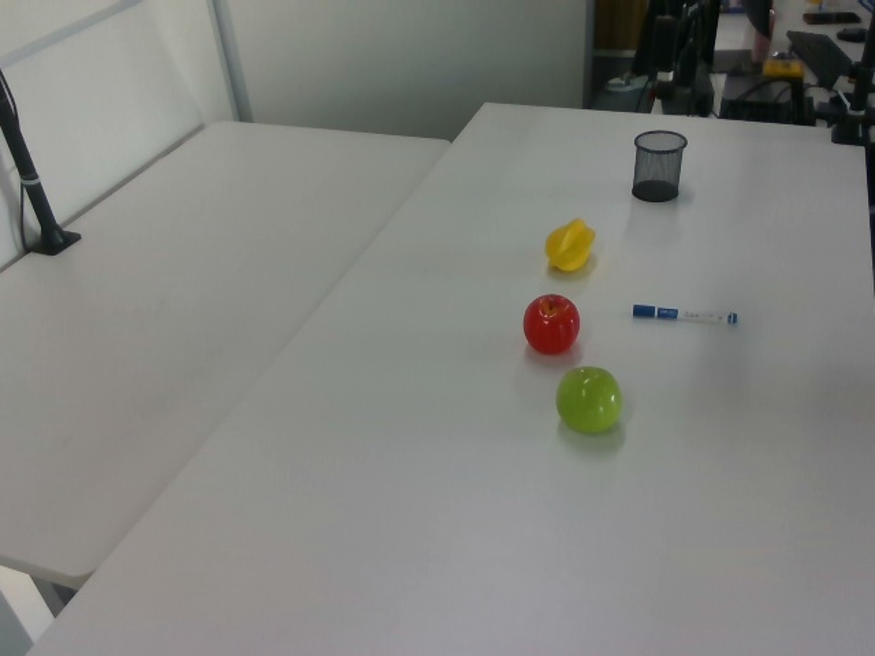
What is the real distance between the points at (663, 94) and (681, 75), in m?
0.099
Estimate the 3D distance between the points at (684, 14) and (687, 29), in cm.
1.9
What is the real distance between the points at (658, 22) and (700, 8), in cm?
12.4
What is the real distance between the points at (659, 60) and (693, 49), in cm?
11.7
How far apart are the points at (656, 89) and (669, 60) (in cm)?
5.3
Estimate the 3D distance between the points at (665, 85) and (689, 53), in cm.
10.1
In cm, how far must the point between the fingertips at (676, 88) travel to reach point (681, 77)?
4.3
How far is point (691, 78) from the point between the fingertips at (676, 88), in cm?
4.3
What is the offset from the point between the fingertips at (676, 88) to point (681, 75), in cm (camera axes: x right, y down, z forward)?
1.6, -2.5, 3.1
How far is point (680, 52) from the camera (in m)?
1.022
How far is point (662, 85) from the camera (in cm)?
103.5
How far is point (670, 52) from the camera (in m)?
0.995
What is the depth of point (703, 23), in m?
1.086
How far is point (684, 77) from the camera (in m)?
1.115
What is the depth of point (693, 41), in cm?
107.9
